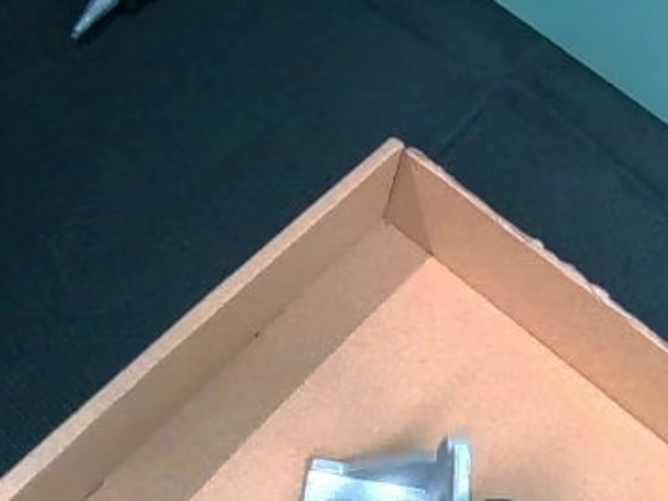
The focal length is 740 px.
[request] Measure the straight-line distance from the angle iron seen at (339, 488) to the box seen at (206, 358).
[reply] around 0.054 metres
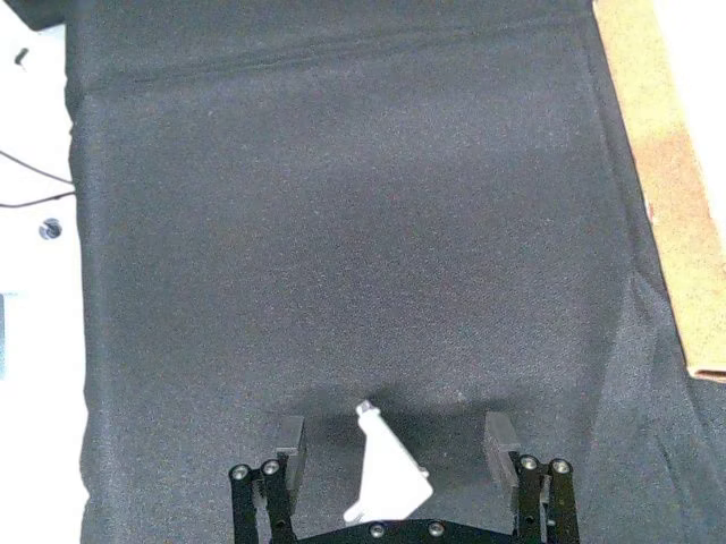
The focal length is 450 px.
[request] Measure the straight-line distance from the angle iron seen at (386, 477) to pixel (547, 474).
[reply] around 0.085 metres
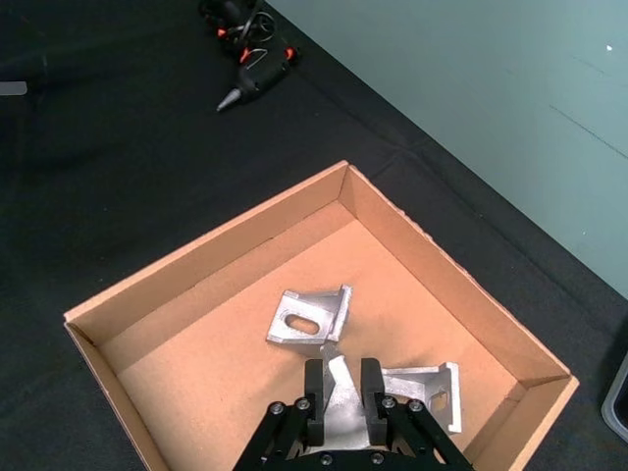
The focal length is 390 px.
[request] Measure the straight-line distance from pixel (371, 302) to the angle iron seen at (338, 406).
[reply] around 0.118 metres
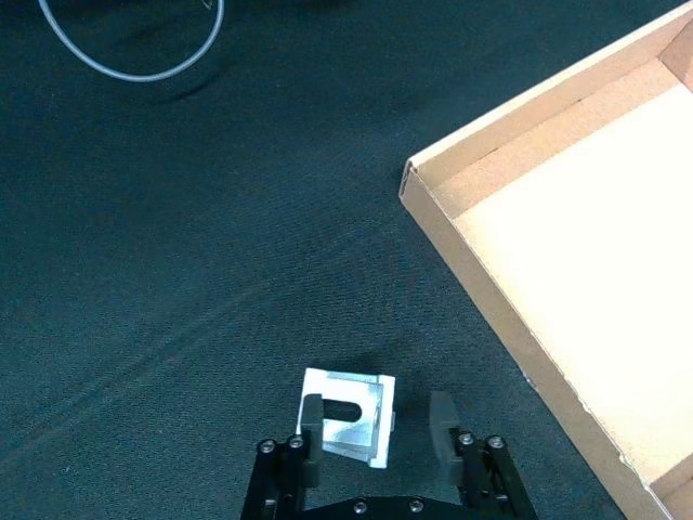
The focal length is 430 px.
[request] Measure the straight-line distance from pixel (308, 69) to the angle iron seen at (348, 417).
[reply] around 0.202 metres
